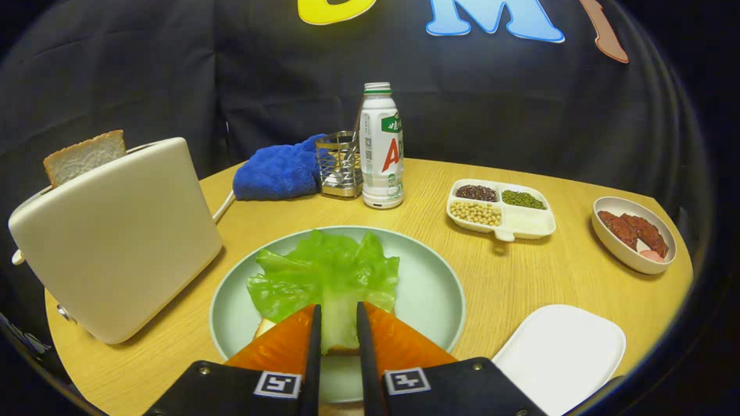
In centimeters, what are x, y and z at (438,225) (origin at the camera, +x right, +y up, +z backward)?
(9.6, -2.8, -34.6)

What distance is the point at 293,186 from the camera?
16.52 inches

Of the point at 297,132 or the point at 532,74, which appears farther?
the point at 297,132

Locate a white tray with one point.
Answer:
[558,356]

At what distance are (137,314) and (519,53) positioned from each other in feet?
2.780

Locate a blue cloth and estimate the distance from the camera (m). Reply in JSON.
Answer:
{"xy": [280, 168], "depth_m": 0.430}

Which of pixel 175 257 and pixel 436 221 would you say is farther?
pixel 436 221

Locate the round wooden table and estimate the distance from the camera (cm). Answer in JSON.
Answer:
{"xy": [159, 360], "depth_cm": 13.0}

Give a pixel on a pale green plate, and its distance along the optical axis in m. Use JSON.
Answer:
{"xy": [437, 289], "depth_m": 0.215}

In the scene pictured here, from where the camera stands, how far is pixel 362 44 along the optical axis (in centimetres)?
57.0

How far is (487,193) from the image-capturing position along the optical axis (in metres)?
0.400

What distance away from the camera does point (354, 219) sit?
37.4 centimetres

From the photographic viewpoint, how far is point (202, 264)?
0.246m

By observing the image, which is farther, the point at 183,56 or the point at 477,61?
the point at 183,56

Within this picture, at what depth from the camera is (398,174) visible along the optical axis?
1.231 ft

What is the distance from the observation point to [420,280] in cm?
23.2

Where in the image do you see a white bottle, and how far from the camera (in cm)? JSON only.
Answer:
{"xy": [381, 148], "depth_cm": 34.6}

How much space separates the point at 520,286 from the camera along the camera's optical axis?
0.733ft

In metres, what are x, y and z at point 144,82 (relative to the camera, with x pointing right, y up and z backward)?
(-0.815, 0.548, -0.548)

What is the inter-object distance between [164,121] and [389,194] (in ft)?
3.067

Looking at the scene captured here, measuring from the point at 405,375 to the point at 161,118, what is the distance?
3.615 ft

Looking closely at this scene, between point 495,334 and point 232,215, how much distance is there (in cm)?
42.0

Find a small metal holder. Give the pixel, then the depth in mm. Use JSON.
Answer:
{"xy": [339, 165], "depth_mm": 418}
